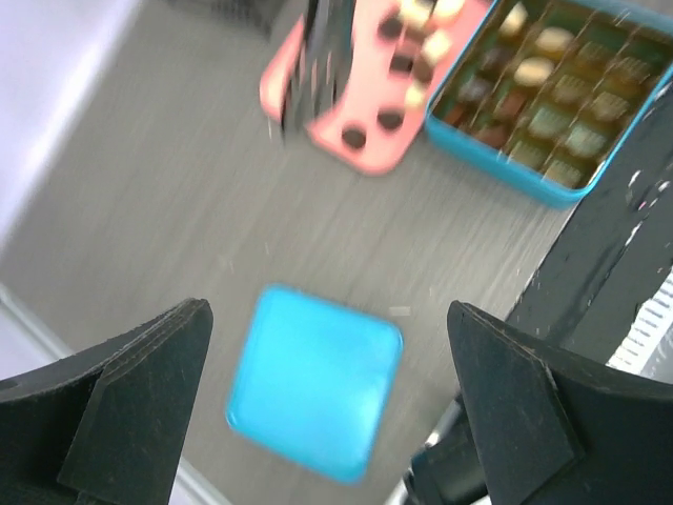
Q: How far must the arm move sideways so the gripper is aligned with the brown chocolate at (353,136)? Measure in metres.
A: 0.026 right
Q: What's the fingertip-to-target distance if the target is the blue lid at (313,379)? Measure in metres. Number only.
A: 0.369
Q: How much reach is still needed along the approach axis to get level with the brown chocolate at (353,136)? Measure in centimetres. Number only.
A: 35.3
